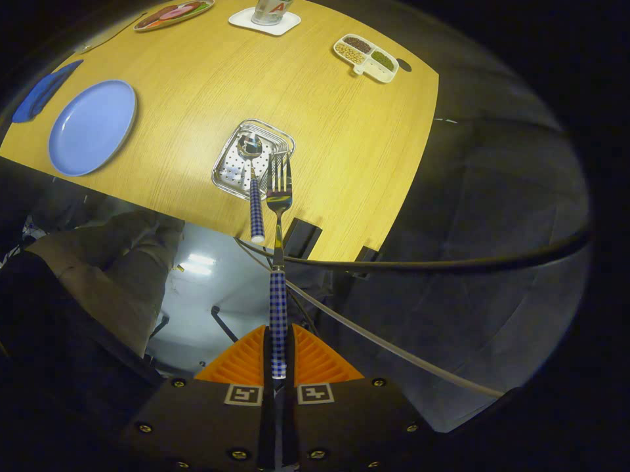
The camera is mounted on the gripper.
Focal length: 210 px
Input: Estimate the camera's range to pixel x=211, y=374. Give it in centimeters. A rough figure will do. Leave out the unit.
Output: 7
Input: Tell me the distance from the viewpoint to pixel x=190, y=100. Give it in centimeters. A rough figure will do. Leave out the unit.
Output: 24
Input: Farther one, pixel x=177, y=281 or pixel x=217, y=186?
Output: pixel x=177, y=281
Input: Which of these is closer to the viewer: pixel x=461, y=238 or pixel x=173, y=130?
Output: pixel x=173, y=130
Input: Please tell me the depth of pixel x=369, y=307 as seen from the camera. Give it in centimeters. A rough figure will do. Leave out the unit.
Output: 105
Input: Pixel x=217, y=186 and pixel x=461, y=238: distance (centimeters)? A rough figure will do. Leave out the unit.
Output: 67
